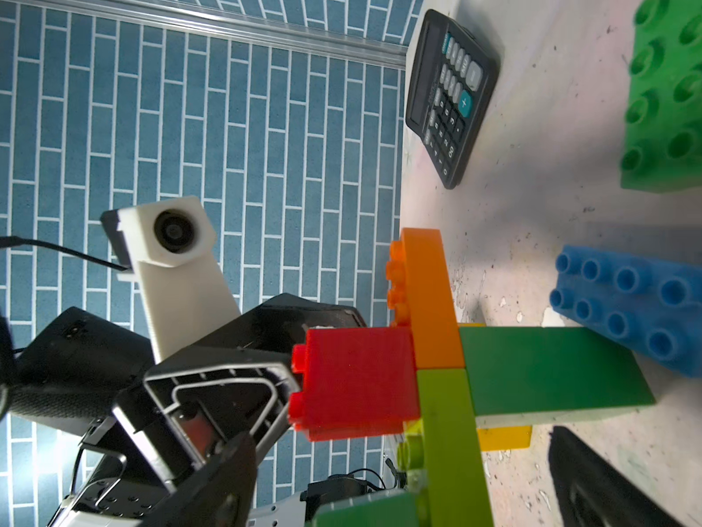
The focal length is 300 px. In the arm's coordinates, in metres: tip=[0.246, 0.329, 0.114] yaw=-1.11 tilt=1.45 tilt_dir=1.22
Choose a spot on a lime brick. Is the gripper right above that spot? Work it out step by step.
Lime brick: pixel (448, 447)
Spot straight below the gripper: (432, 441)
Offset right in the image ≈ 0.003 m
Offset up in the image ≈ -0.001 m
Image right, in the arm's axes = (cos(yaw), sin(yaw)) = (cos(-1.11), sin(-1.11)) = (0.445, -0.896)
Image up, in the arm's axes = (-sin(yaw), cos(yaw)) = (0.896, 0.445)
Move = offset right × image right + offset up × image up = 0.003 × (0.445, -0.896) + (-0.001) × (0.896, 0.445) = (0.000, -0.003) m
Goal = tip + move = (0.246, 0.329) + (0.000, -0.003) = (0.246, 0.326) m
Distance to move = √(0.000² + (-0.003)²) = 0.003 m
Lined up (within 0.02 m)? 0.003 < 0.02, so yes
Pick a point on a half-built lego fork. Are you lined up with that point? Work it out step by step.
Half-built lego fork: pixel (438, 364)
Spot straight below the gripper: (432, 441)
Offset right in the image ≈ -0.002 m
Offset up in the image ≈ 0.022 m
Image right, in the arm's axes = (cos(yaw), sin(yaw)) = (cos(-1.11), sin(-1.11)) = (0.445, -0.896)
Image up, in the arm's axes = (-sin(yaw), cos(yaw)) = (0.896, 0.445)
Move = offset right × image right + offset up × image up = -0.002 × (0.445, -0.896) + 0.022 × (0.896, 0.445) = (0.019, 0.012) m
Goal = tip + move = (0.246, 0.329) + (0.019, 0.012) = (0.265, 0.341) m
Distance to move = √(0.019² + 0.012²) = 0.022 m
Lined up (within 0.02 m)? 0.022 ≥ 0.02, so no
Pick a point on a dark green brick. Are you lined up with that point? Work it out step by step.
Dark green brick: pixel (549, 368)
Spot straight below the gripper: (432, 441)
Offset right in the image ≈ -0.004 m
Offset up in the image ≈ 0.022 m
Image right, in the arm's axes = (cos(yaw), sin(yaw)) = (cos(-1.11), sin(-1.11)) = (0.445, -0.896)
Image up, in the arm's axes = (-sin(yaw), cos(yaw)) = (0.896, 0.445)
Move = offset right × image right + offset up × image up = -0.004 × (0.445, -0.896) + 0.022 × (0.896, 0.445) = (0.018, 0.013) m
Goal = tip + move = (0.246, 0.329) + (0.018, 0.013) = (0.264, 0.342) m
Distance to move = √(0.018² + 0.013²) = 0.022 m
Lined up (within 0.02 m)? 0.022 ≥ 0.02, so no
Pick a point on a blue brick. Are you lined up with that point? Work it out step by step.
Blue brick: pixel (654, 308)
Spot straight below the gripper: (432, 441)
Offset right in the image ≈ 0.024 m
Offset up in the image ≈ 0.039 m
Image right, in the arm's axes = (cos(yaw), sin(yaw)) = (cos(-1.11), sin(-1.11)) = (0.445, -0.896)
Image up, in the arm's axes = (-sin(yaw), cos(yaw)) = (0.896, 0.445)
Move = offset right × image right + offset up × image up = 0.024 × (0.445, -0.896) + 0.039 × (0.896, 0.445) = (0.046, -0.004) m
Goal = tip + move = (0.246, 0.329) + (0.046, -0.004) = (0.292, 0.325) m
Distance to move = √(0.046² + (-0.004)²) = 0.046 m
Lined up (within 0.02 m)? 0.046 ≥ 0.02, so no
